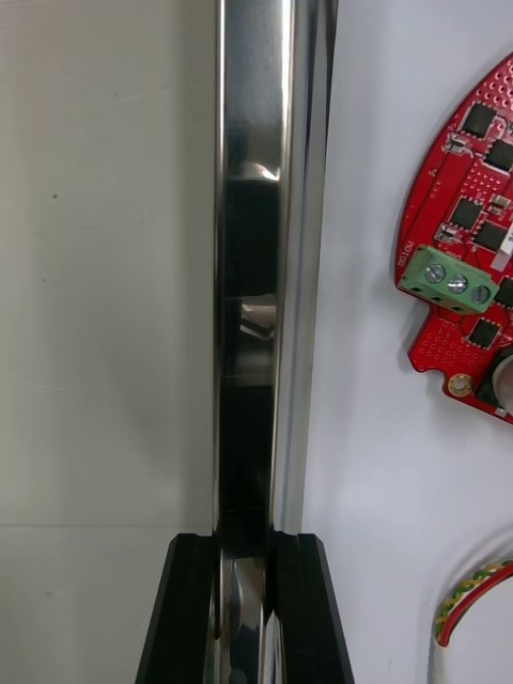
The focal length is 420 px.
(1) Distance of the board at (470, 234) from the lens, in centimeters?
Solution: 9.3
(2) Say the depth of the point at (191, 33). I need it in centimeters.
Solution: 8.6
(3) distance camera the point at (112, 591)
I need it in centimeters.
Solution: 12.9
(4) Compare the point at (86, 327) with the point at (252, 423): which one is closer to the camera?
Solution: point at (252, 423)
